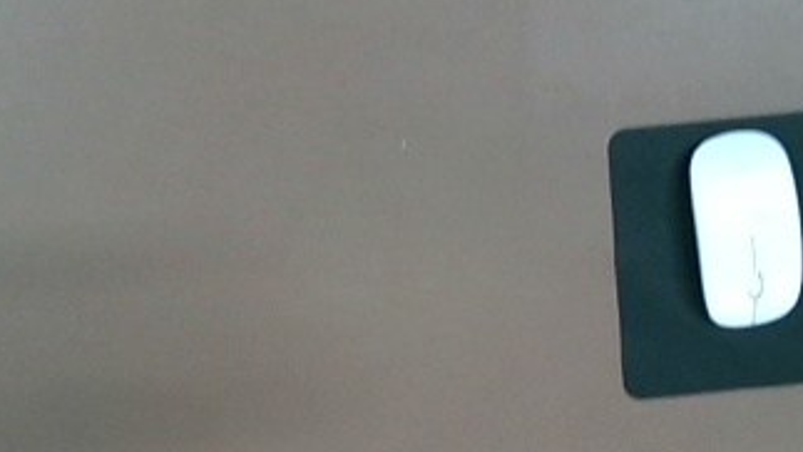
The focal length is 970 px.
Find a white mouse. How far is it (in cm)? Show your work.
Location: (744, 187)
Edges: (736, 130), (759, 325)
Span in pixels = sqrt((759 - 736)^2 + (325 - 130)^2) = 196 px
Actual span: about 11.3 cm
Distance = focal length * actual span / span in pixels = 970 * 11.3 / 196 = 55.9 cm
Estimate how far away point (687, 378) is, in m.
0.576
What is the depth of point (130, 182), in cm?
55.4
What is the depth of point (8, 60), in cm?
54.2
